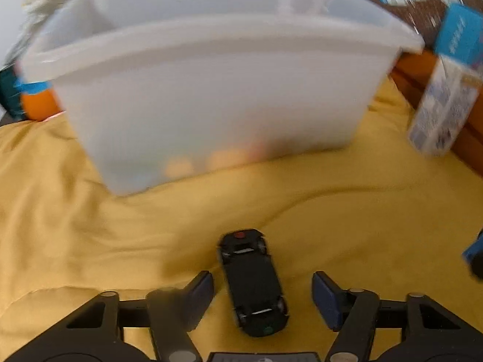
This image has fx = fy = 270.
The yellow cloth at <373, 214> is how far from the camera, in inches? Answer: 8.1 inches
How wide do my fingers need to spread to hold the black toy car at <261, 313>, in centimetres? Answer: 2.8 centimetres
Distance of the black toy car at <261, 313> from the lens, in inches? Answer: 5.4 inches
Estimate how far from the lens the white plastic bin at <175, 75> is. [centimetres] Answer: 12.7 centimetres
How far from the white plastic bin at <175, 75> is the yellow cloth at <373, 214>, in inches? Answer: 6.8 inches
